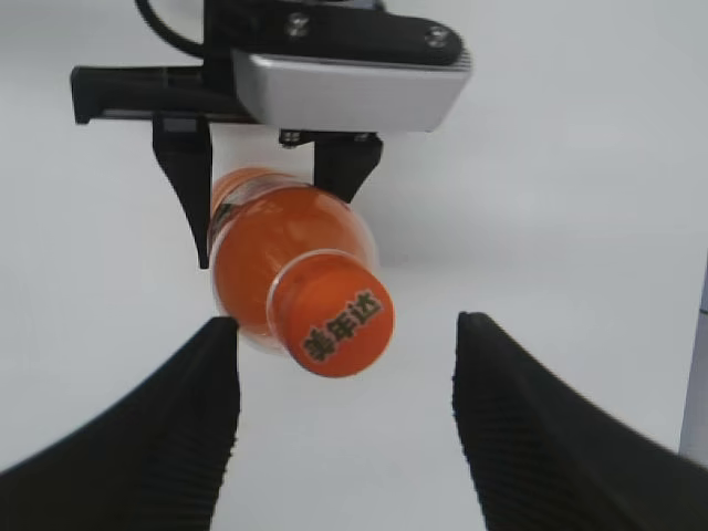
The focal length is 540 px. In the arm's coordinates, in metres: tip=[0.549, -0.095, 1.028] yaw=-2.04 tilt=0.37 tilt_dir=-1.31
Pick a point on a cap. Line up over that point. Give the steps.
Cap: at (334, 321)
Where the gripper would land: (330, 332)
Gap right in the picture: about 0.002 m
Gap up in the picture: about 0.003 m
Picture right, in the arm's axes = (cos(yaw), sin(yaw)) = (cos(-2.04), sin(-2.04)) = (-0.452, -0.892)
Picture up, in the arm's axes = (-sin(yaw), cos(yaw)) = (0.892, -0.452)
Move = gap right * picture right + gap up * picture up = 0.002 * (-0.452, -0.892) + 0.003 * (0.892, -0.452) = (0.002, -0.003) m
Target = tip + move = (0.549, -0.095) + (0.002, -0.003) = (0.551, -0.098) m
Distance to move = sqrt(0.002^2 + (-0.003)^2) = 0.004 m
Lined up already (within 0.02 m)? 0.004 < 0.02, so yes
